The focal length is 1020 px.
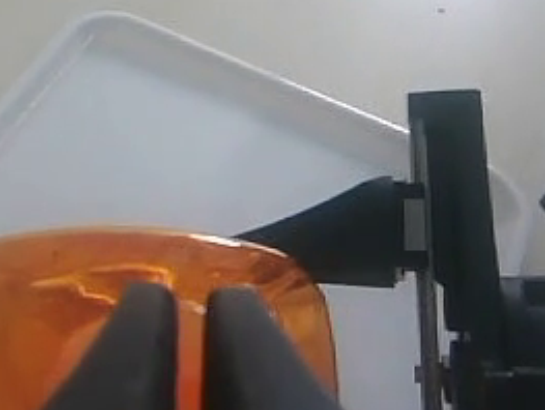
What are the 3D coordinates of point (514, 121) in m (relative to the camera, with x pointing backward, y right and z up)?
(-0.524, 0.122, 0.043)

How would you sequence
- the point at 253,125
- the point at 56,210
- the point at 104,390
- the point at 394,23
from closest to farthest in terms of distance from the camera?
the point at 104,390 → the point at 56,210 → the point at 253,125 → the point at 394,23

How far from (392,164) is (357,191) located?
0.217 metres

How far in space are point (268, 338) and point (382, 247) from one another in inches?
6.87

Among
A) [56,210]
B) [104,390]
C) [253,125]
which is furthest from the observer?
[253,125]

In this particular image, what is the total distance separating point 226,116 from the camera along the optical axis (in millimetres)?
490

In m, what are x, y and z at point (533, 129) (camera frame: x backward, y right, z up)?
(-0.522, 0.131, 0.038)

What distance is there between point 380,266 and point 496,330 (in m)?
0.034

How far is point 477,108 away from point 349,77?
0.246 metres

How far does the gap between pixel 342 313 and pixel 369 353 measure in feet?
0.066

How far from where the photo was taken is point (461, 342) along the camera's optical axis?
0.875 ft

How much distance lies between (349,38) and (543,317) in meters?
0.308

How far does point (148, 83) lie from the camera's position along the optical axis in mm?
494

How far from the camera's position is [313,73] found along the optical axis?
518mm

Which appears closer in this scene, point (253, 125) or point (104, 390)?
point (104, 390)

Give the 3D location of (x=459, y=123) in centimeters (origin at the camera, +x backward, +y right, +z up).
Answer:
(-27.8, 5.0, 2.2)

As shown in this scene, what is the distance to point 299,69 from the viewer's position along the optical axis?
1.699ft

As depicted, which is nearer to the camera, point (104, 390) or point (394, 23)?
point (104, 390)

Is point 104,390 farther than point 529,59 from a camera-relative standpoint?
No

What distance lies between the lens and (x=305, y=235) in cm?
27.6

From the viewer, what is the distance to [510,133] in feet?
1.697

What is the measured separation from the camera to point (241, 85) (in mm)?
504

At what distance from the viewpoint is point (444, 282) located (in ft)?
0.894
